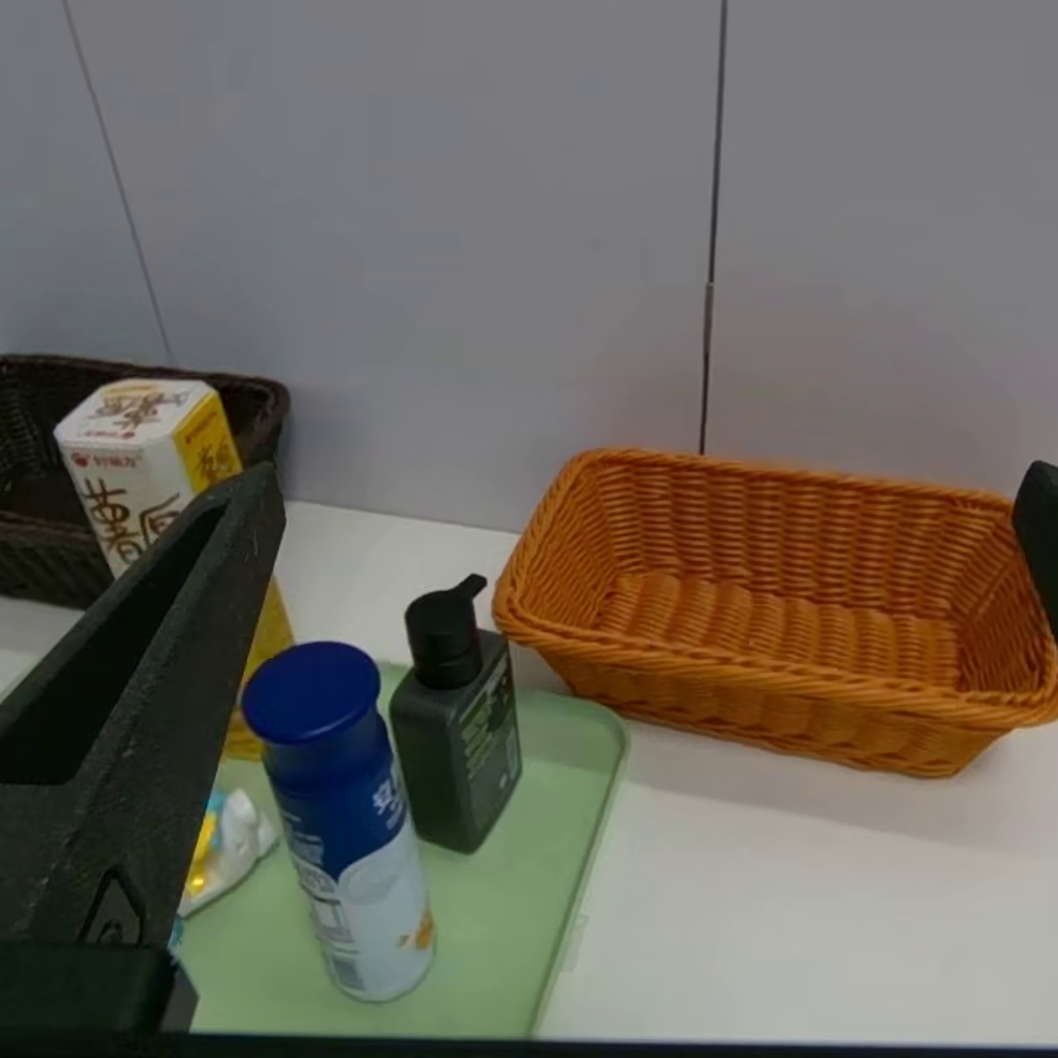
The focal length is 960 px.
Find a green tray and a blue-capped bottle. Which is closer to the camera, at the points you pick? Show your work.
Green tray: pixel (506, 891), depth ≈ 46.9 cm
Blue-capped bottle: pixel (310, 695), depth ≈ 33.8 cm
Comparison: 33.8 < 46.9
Closer: blue-capped bottle
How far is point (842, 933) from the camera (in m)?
0.445
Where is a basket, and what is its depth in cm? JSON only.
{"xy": [794, 612], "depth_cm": 61.7}
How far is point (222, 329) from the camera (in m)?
0.687
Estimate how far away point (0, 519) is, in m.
0.585
